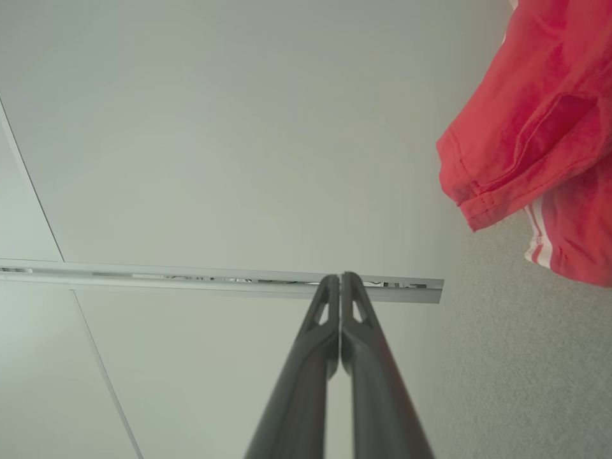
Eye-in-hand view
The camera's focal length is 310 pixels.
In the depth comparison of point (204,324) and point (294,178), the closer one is point (294,178).
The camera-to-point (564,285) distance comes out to 7.2 inches.
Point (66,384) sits 35.1 inches from the camera.
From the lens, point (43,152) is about 24.2 inches away.
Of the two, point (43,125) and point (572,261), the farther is point (43,125).
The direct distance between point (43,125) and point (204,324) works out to 19.8 inches.
